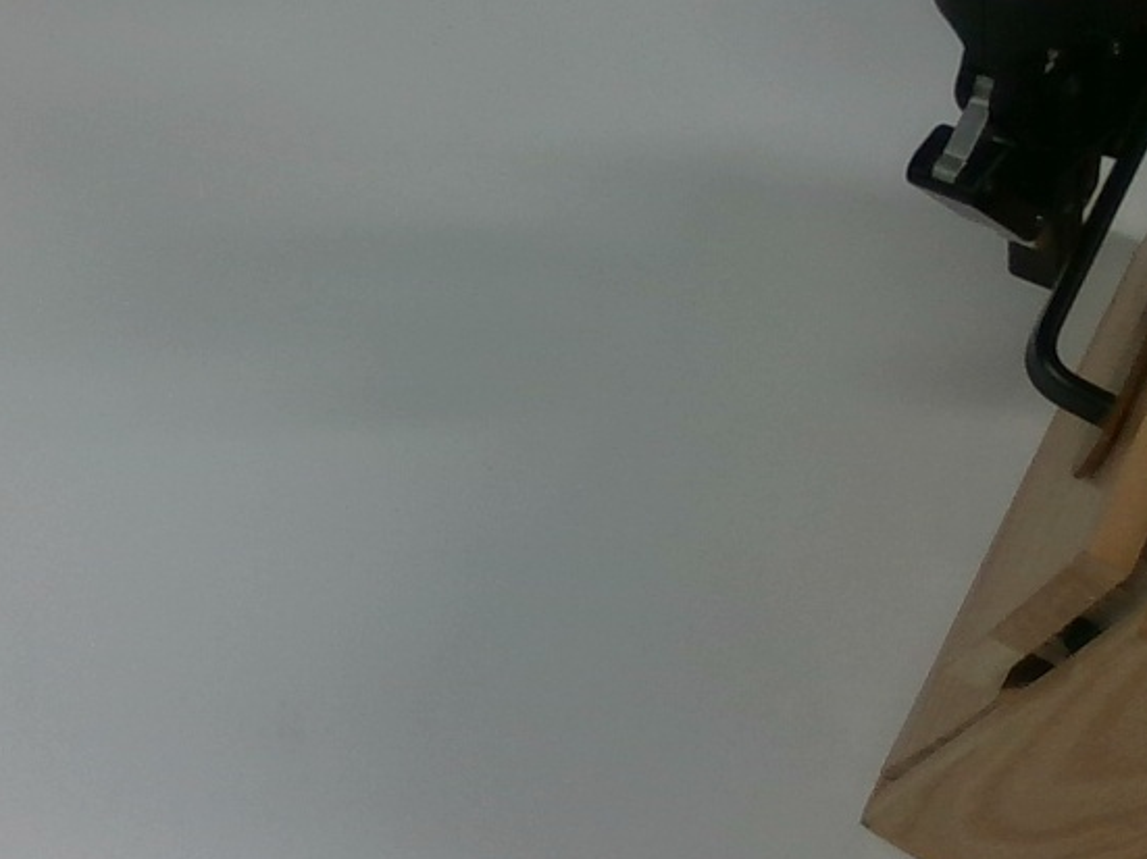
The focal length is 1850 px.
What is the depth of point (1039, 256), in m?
0.678
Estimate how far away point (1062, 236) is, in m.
0.673
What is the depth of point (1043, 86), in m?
0.617
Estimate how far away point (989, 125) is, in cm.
61.8
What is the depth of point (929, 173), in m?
0.623
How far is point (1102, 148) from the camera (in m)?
0.671
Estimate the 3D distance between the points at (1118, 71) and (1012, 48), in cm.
5.9
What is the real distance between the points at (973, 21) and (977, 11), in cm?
0.5
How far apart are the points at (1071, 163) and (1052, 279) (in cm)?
6.5
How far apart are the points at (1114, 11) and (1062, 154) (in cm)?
6.7
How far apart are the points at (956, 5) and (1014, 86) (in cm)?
3.3
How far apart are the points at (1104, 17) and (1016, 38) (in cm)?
2.7
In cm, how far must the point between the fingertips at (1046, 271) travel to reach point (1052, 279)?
1.1
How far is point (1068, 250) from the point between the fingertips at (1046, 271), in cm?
2.1
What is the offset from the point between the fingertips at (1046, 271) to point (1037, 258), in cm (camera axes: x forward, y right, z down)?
-2.1, -1.1, -0.4
